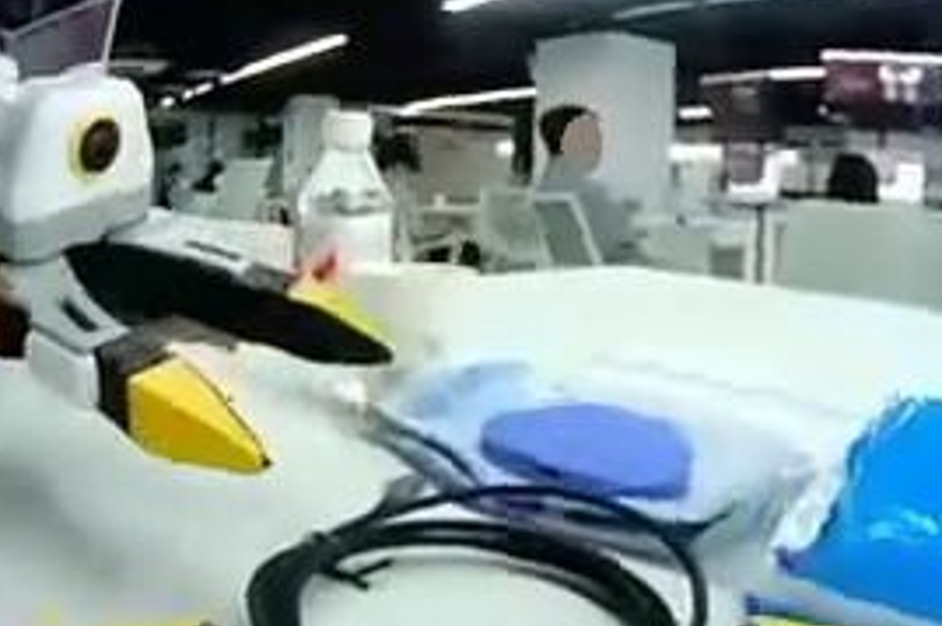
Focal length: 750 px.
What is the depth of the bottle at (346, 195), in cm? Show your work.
Actual size: about 5.9 cm
Edge pixels: (299, 195), (390, 195)
Size in the image = 390 - 299 = 91 px
Depth = focal length * actual size / size in the image = 750 * 5.9 / 91 = 48.6 cm
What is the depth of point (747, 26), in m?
4.842
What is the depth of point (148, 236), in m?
0.297
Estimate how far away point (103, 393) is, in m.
0.222
